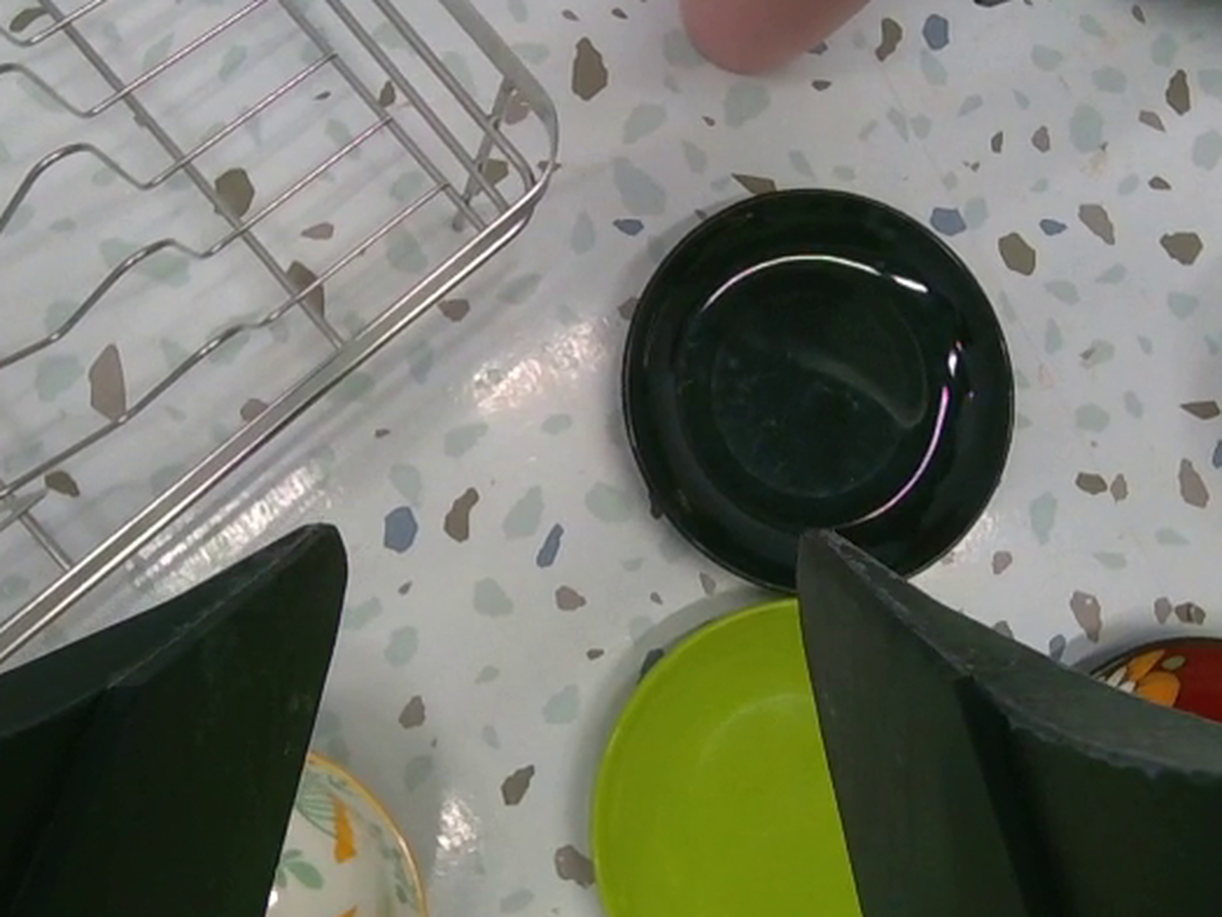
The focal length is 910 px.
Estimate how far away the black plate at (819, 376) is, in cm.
35.0
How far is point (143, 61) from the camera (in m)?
0.33
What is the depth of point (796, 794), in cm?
33.0
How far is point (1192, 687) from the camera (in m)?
0.35
